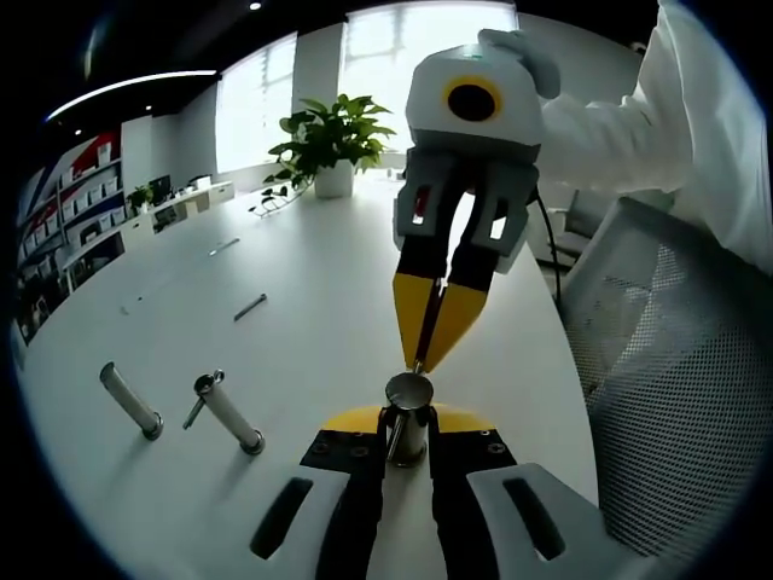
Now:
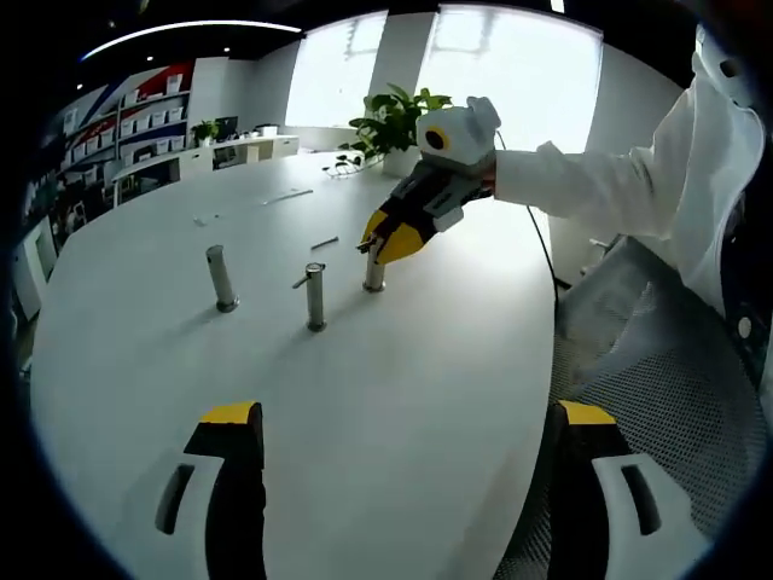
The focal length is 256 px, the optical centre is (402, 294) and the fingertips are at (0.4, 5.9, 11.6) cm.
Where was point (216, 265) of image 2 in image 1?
[115, 388]
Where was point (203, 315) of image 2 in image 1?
[130, 448]
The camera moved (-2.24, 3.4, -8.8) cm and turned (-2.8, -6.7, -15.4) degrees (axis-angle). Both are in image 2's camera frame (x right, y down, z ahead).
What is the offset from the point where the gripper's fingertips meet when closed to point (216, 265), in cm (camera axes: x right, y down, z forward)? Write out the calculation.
In image 1: (115, 388)
Lens distortion: too large to triangulate
Depth by eye: about 18.6 cm
Right of the camera: about -16.9 cm
Down from the camera: about -2.7 cm
Offset = (right, down, depth) - fingertips = (-16.9, -2.7, 18.6) - (0.4, 5.9, 11.6) = (-17.3, -8.6, 7.0) cm
Between the fingers? no
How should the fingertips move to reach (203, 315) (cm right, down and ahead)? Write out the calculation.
In image 1: (130, 448)
Lens distortion: too large to triangulate
Depth by eye: about 20.0 cm
Right of the camera: about -20.1 cm
Down from the camera: about 2.1 cm
Offset = (right, down, depth) - fingertips = (-20.1, 2.1, 20.0) - (0.4, 5.9, 11.6) = (-20.5, -3.8, 8.4) cm
Between the fingers? no
